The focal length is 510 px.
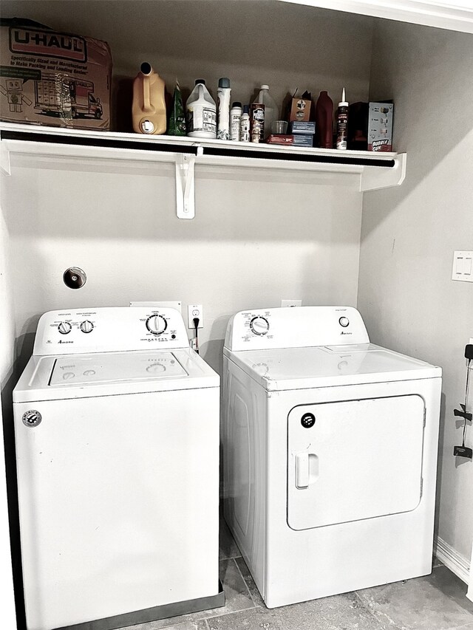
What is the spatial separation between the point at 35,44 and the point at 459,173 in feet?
5.43

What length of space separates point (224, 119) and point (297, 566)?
1.75m

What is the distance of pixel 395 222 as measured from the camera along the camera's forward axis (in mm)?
2383

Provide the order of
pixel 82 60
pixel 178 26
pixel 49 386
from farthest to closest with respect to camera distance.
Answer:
pixel 178 26 → pixel 82 60 → pixel 49 386

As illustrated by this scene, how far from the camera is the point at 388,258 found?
2.44 metres

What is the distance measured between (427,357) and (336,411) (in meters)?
0.61

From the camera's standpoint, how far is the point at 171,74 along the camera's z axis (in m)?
2.31

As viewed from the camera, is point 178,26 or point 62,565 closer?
point 62,565

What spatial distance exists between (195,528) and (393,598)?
2.65 ft

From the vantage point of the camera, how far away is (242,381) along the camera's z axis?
2051 mm

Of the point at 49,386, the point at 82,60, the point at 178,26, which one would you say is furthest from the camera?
the point at 178,26

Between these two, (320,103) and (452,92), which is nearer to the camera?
(452,92)

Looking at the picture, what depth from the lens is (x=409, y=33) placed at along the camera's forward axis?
2.25m

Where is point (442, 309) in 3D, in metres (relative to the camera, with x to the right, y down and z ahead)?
(0.83, -0.02, 2.08)

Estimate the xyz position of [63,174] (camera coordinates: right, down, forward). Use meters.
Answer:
(-0.75, -0.61, 2.24)

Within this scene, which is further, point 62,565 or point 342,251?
point 342,251

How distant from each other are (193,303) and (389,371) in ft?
3.31

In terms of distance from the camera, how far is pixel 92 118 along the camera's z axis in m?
1.96

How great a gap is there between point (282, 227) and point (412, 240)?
0.63 m

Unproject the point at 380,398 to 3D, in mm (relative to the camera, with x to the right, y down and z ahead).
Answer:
(526, 304, 1868)

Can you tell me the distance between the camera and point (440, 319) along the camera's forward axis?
2.09 m

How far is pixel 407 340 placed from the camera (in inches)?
91.3

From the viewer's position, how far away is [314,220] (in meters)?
2.61
